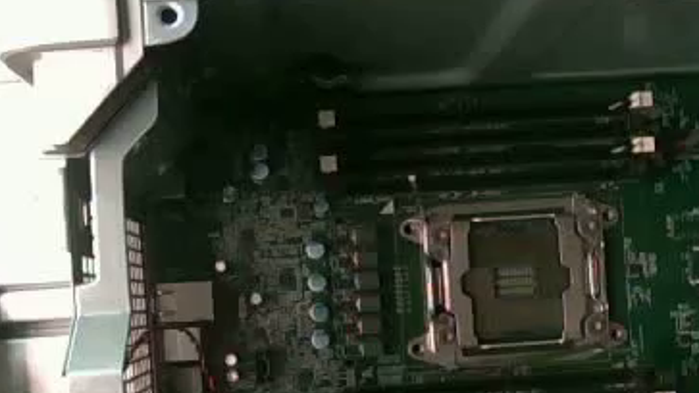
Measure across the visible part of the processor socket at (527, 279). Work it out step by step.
Physical size ≈ 8.4 cm
Endpoints: (423, 288), (604, 273)
Size in the image = √((604 - 423)² + (288 - 273)²) = 182 px
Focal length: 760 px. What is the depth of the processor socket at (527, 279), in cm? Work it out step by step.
Distance from the camera = focal length × physical size / size in the image = 760 × 8.4 / 182 = 35.1 cm
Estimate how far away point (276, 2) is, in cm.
21.6
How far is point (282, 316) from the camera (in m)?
0.353
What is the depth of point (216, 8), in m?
0.212
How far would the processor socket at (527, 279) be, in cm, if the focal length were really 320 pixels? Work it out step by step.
Distance from the camera = focal length × physical size / size in the image = 320 × 8.4 / 182 = 14.8 cm
